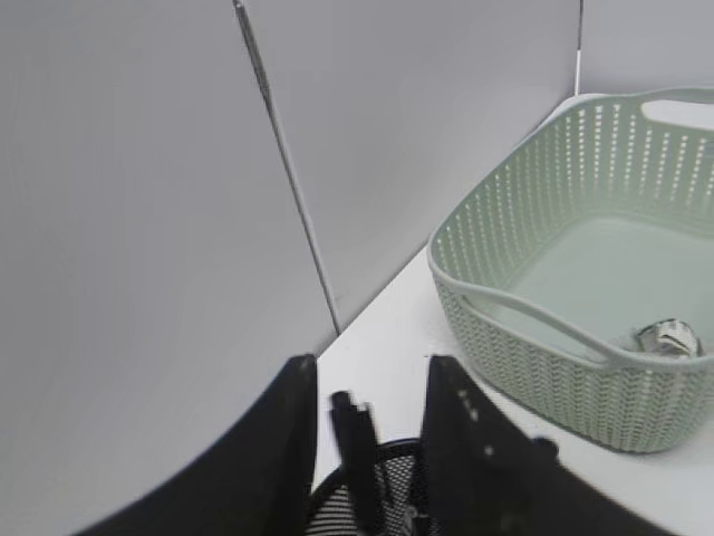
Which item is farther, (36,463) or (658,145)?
(658,145)

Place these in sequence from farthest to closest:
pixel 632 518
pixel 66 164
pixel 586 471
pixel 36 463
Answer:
pixel 586 471 > pixel 36 463 > pixel 66 164 > pixel 632 518

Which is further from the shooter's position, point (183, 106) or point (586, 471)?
point (586, 471)

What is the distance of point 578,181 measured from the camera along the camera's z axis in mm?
406

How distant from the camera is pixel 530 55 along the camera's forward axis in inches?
19.55

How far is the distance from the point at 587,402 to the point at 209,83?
0.227m

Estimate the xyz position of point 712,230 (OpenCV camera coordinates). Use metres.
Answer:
(0.238, -0.012, 0.372)

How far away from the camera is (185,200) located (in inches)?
10.31

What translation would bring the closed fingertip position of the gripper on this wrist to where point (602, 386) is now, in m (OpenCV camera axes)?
(0.102, 0.024, 0.117)

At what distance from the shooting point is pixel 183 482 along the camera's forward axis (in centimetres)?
7.2

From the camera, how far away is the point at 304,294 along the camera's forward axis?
1.151 ft

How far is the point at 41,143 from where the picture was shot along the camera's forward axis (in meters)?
0.206

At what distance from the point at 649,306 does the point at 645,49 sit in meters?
0.307

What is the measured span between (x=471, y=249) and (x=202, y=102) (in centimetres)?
18.3

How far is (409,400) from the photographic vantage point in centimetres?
33.2

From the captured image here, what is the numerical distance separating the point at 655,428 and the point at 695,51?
40.6 cm

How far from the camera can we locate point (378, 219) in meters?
0.391

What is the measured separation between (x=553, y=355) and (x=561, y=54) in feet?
1.339

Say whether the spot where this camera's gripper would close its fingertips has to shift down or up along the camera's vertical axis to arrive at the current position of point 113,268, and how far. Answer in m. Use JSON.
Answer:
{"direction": "up", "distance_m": 0.026}

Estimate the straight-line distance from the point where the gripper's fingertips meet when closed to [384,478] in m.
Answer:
0.088

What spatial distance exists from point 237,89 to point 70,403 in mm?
162

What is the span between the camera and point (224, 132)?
10.52 inches

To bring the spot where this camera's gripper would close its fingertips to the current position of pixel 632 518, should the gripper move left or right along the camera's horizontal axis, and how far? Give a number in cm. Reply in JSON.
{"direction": "right", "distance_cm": 2.9}

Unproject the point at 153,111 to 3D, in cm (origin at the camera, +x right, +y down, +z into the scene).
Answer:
(-8.7, -5.9, 23.6)

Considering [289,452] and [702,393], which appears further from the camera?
[702,393]

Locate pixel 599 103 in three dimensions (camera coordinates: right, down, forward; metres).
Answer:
(0.166, -0.099, 0.380)

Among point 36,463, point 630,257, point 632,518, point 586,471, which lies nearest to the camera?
point 632,518
